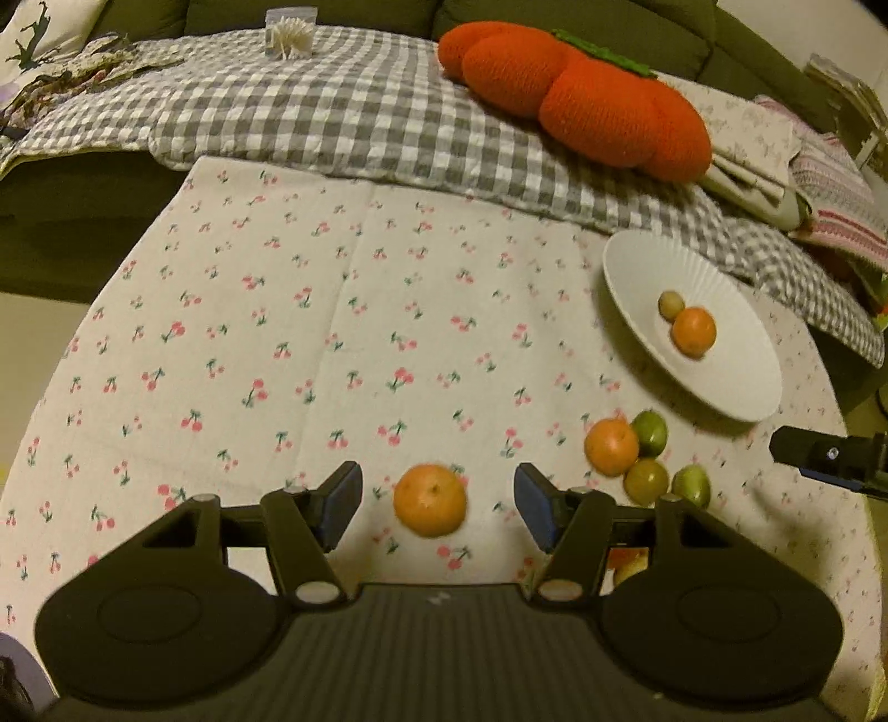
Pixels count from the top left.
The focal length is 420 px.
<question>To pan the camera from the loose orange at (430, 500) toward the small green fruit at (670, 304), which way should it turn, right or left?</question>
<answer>right</answer>
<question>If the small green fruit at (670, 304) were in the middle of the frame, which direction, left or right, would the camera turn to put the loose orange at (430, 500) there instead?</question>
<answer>left</answer>
